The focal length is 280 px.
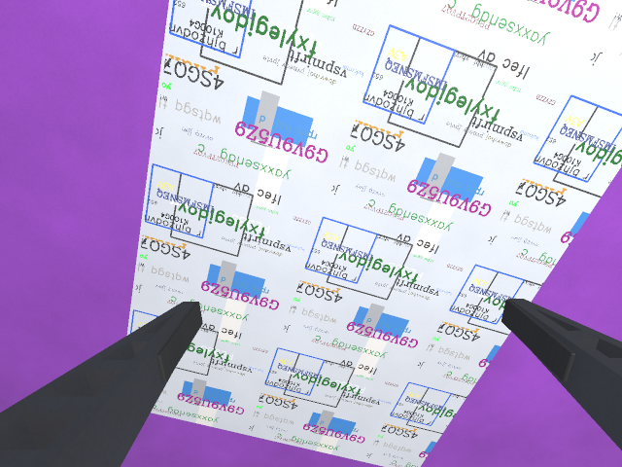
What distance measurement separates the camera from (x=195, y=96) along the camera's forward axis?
12.4 cm

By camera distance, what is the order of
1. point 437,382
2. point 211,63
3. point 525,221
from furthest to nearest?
point 437,382 > point 525,221 > point 211,63

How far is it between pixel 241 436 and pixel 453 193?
0.666ft

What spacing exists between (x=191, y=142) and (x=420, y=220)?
0.115 meters

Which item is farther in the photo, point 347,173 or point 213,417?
point 213,417

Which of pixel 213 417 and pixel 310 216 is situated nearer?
pixel 310 216

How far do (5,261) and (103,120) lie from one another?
3.87 inches

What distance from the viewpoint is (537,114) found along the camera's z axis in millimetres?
125

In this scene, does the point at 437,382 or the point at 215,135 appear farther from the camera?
the point at 437,382

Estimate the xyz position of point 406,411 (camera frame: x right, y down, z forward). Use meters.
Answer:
(0.062, 0.115, 0.184)

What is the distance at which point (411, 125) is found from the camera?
0.127m

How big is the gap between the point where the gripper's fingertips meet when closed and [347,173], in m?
0.068

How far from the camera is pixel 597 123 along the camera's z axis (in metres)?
0.126

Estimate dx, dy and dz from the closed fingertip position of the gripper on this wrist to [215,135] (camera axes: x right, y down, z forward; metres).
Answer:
(-0.056, -0.069, 0.037)

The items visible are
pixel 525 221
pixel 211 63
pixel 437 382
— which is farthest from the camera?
pixel 437 382

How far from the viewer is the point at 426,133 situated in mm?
128

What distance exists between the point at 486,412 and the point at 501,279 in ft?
0.318

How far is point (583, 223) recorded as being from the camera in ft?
0.463

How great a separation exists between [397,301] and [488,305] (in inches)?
1.99

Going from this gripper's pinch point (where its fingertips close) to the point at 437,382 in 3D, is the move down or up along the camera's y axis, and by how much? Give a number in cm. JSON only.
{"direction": "down", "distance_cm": 6.7}

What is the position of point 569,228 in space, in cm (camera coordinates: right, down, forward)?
(12.9, -0.3, 14.2)

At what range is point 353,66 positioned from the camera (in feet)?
0.392

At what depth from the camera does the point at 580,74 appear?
4.71 inches

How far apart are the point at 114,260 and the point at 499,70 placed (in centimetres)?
20.3

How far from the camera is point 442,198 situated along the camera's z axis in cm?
13.8

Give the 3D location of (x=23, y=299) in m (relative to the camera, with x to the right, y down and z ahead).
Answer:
(-0.160, 0.037, 0.159)

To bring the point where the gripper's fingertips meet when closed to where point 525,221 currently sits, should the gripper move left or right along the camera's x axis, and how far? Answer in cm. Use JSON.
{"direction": "right", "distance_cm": 9.4}
